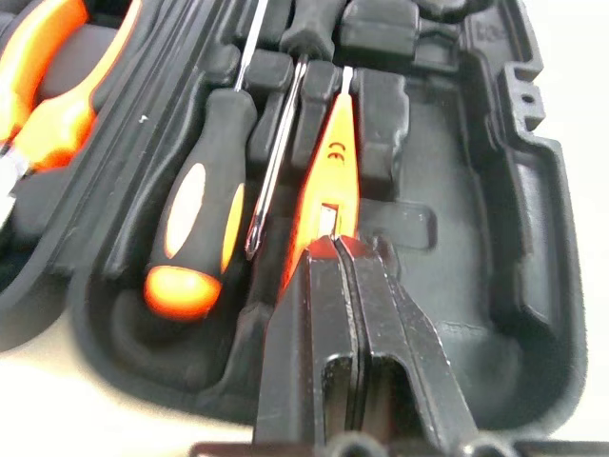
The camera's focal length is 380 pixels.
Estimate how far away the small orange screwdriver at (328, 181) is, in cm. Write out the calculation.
Real span ≈ 1.7 cm
Opposite edges: (307, 177), (358, 188)
Span in the image = √((358 − 307)² + (188 − 177)²) = 52 px
Distance from the camera = focal length × real span ÷ span in the image = 380 × 1.7 ÷ 52 = 12.4 cm
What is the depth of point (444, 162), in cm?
15.3
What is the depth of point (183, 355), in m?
0.101
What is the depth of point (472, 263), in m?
0.132
